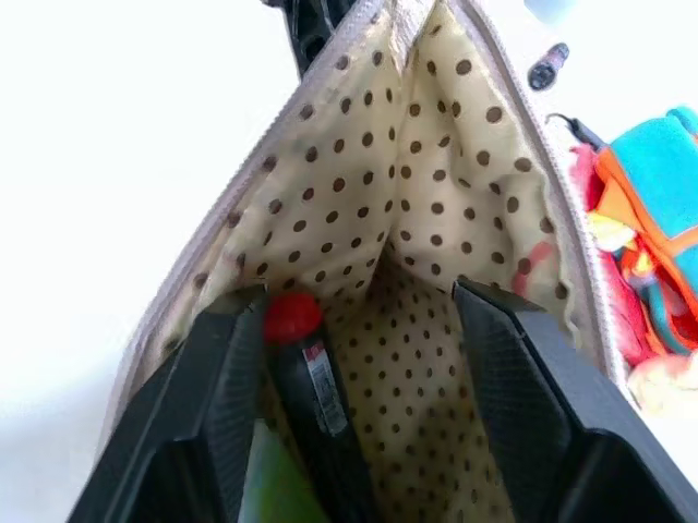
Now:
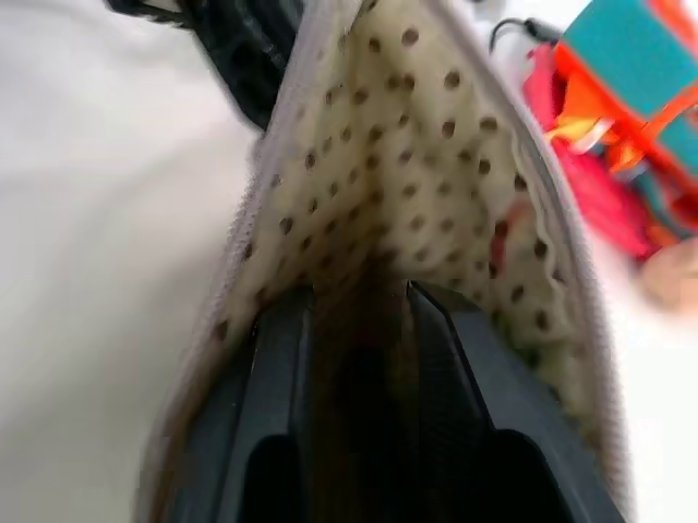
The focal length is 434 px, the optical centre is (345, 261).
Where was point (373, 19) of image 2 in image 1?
moved
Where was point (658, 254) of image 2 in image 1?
[650, 362]
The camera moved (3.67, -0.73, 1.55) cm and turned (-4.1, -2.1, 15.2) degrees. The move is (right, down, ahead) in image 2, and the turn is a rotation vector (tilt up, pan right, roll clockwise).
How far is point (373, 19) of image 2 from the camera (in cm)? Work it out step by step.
In image 1: it moved, so can't triangulate
Estimated depth ≈ 8.0 cm
